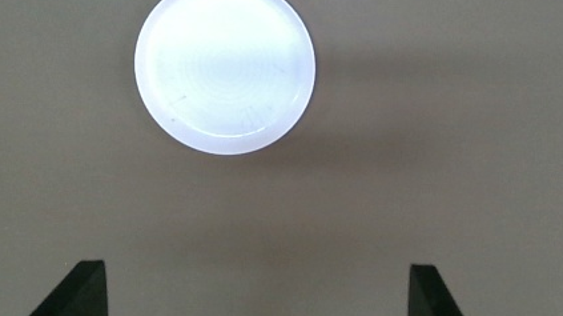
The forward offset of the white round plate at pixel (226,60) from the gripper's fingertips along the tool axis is 0.382 metres.
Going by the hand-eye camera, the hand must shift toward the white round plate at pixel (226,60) up.
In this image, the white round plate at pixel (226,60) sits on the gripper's left.
